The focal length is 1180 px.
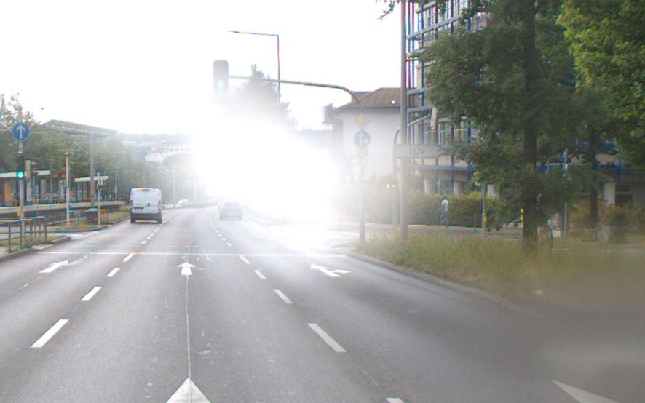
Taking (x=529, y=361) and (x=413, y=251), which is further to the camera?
(x=413, y=251)

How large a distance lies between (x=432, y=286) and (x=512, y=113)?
131 inches

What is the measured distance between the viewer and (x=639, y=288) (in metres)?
18.3

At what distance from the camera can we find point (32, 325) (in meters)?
14.0

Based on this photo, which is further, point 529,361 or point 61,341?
point 61,341

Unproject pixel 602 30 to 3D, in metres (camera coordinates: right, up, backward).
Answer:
(7.01, 4.09, -30.33)

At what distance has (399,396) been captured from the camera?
9406 mm

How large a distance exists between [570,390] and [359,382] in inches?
68.8

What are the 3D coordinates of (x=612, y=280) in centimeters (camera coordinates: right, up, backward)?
(458, -119, -1911)

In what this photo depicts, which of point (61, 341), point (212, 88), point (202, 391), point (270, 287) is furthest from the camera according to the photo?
point (212, 88)

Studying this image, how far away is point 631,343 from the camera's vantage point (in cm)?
1303

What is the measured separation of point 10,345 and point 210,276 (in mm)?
11378

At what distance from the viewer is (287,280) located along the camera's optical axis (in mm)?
22953

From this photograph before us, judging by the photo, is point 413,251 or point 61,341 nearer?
point 61,341

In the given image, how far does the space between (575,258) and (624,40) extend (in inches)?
352

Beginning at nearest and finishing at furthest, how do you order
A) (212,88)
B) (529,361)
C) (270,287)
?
(529,361), (270,287), (212,88)

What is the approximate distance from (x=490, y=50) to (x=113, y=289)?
7624 millimetres

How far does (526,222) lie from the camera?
22.8 meters

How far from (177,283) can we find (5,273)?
382cm

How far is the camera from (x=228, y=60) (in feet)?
132

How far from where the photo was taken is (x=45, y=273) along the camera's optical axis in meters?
23.3

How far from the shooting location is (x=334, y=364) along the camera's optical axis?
37.1 ft

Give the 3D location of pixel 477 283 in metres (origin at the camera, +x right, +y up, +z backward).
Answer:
(2.70, -1.36, -20.88)
